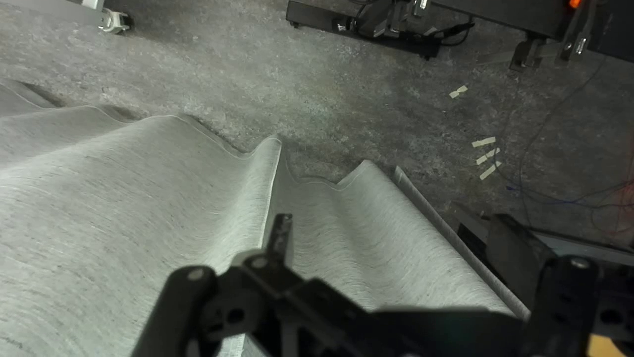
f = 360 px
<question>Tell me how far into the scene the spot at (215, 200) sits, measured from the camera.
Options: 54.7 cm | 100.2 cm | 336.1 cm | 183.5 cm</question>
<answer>100.2 cm</answer>
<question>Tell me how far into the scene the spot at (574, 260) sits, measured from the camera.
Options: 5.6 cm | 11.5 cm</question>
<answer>11.5 cm</answer>
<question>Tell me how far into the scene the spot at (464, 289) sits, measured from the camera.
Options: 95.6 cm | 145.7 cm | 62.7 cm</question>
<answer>62.7 cm</answer>
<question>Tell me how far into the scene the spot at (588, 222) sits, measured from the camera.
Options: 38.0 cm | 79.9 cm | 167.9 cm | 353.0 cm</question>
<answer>167.9 cm</answer>
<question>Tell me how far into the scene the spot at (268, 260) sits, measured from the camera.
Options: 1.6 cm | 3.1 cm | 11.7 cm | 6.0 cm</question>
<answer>11.7 cm</answer>
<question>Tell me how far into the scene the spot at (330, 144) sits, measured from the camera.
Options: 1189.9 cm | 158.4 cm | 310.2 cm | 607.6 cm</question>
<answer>158.4 cm</answer>
